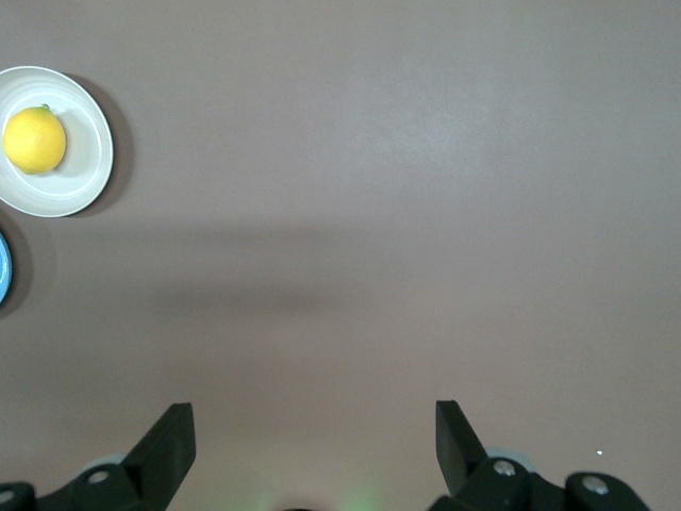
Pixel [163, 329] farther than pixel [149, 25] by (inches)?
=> 3.2
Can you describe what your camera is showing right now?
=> I see a plain greyish surface with a lemon on a white plate at the left, the edge of something blue below it, and my two dark gripper fingers at the bottom.
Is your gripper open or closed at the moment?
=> It's open.
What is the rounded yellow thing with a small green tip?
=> It's a lemon.
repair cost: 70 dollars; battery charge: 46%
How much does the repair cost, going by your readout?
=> The repair costs 70 dollars.
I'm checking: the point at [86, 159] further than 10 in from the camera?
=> yes
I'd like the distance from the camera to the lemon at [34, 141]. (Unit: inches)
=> 20.4
